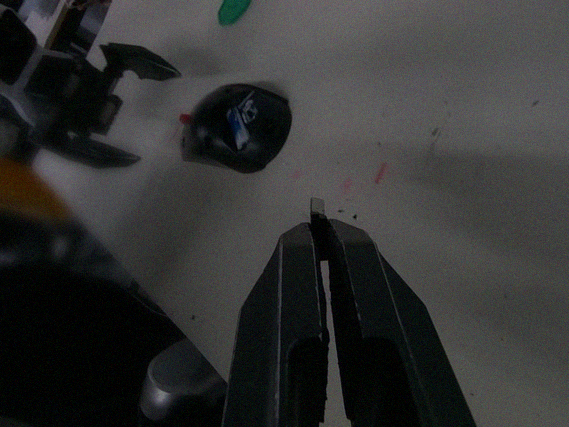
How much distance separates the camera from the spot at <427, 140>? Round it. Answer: About 16 centimetres from the camera.
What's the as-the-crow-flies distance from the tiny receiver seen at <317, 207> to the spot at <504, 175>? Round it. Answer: Just about 8 centimetres.
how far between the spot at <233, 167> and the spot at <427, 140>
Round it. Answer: Straight line: 13 centimetres.
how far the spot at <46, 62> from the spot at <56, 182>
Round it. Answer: Around 36 centimetres, point to point.
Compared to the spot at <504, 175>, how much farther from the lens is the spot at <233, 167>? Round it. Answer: Roughly 10 centimetres farther from the camera.
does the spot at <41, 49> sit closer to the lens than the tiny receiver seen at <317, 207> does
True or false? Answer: False.
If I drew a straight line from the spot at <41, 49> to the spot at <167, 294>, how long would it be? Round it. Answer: I'd say 20 centimetres.
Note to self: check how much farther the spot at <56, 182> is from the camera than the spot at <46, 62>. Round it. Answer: It's 29 centimetres farther away.
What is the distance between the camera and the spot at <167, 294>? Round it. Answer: Close to 26 centimetres.
